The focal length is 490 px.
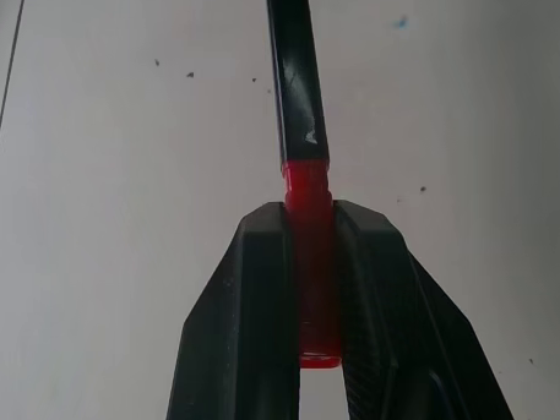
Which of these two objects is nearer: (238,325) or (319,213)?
(238,325)

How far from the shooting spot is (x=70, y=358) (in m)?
0.16

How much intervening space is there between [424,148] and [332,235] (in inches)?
2.10

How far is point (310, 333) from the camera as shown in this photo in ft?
0.28

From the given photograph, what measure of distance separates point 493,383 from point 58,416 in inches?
5.71

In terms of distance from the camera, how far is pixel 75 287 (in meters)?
0.17

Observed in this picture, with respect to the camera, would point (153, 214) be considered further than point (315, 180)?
Yes

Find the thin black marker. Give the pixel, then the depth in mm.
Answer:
[292, 67], 99 mm

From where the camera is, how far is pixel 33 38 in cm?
22.6

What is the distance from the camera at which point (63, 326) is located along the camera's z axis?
0.17 m

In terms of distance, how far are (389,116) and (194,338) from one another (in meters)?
0.09

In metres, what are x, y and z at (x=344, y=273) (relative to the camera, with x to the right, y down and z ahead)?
(0.011, 0.010, 0.081)

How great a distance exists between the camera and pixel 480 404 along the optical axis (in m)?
0.06

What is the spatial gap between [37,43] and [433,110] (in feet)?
0.63

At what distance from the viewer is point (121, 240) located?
0.17 metres

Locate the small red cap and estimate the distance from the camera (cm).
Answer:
[308, 189], 9.4 cm

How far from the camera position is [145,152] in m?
0.17

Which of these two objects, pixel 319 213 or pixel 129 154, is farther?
pixel 129 154

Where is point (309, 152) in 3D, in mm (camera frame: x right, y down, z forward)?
(6, -11, 96)
